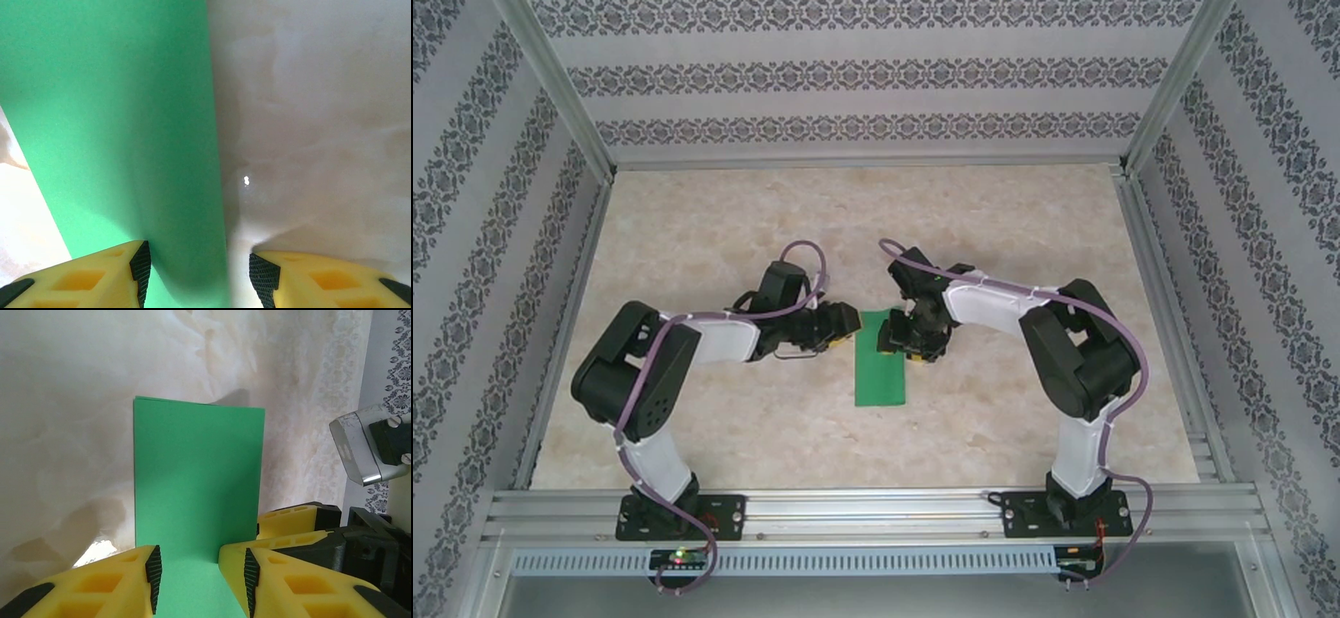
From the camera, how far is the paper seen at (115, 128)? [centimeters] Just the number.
7.4
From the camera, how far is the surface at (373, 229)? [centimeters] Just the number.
6.3
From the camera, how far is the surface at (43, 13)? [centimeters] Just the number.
6.4
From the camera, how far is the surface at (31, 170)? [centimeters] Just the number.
9.8
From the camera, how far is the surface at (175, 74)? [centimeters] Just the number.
6.0
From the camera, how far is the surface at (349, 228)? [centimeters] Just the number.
6.5
